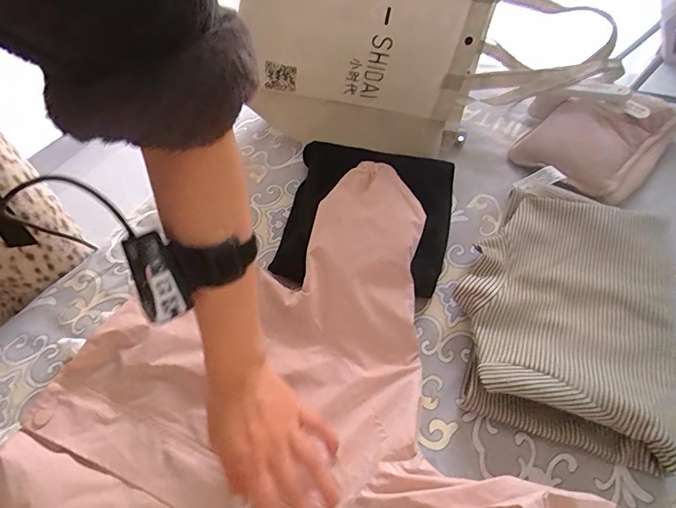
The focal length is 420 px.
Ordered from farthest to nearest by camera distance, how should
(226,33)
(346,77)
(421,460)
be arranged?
1. (346,77)
2. (421,460)
3. (226,33)

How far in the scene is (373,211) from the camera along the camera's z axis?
511 millimetres

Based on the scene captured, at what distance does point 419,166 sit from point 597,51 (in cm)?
38.4

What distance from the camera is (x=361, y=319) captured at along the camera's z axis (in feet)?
1.60

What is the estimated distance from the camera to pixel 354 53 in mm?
612

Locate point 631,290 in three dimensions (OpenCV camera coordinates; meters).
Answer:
(0.345, 0.043, 0.487)

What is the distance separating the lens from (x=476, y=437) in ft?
1.42

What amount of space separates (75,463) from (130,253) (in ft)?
0.82

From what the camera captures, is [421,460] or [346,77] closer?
[421,460]

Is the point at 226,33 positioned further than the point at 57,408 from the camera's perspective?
No

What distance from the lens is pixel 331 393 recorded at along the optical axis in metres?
0.46

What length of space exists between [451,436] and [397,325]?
12.8 cm

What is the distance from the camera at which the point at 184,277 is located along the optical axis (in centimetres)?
33.9

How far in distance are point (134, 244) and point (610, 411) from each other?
1.469ft

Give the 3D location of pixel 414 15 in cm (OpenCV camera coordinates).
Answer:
(10.3, -32.1, 57.0)

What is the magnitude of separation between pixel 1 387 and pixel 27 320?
8.6 centimetres

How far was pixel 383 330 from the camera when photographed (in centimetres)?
48.2

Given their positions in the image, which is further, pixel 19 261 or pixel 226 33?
pixel 19 261

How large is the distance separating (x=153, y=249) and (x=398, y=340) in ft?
0.92

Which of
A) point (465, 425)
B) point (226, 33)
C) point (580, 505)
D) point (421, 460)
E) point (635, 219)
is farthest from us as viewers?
point (635, 219)

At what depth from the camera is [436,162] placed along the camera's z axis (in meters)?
0.64

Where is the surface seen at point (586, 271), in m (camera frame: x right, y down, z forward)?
(0.305, 0.021, 0.511)

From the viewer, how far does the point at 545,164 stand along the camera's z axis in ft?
2.06
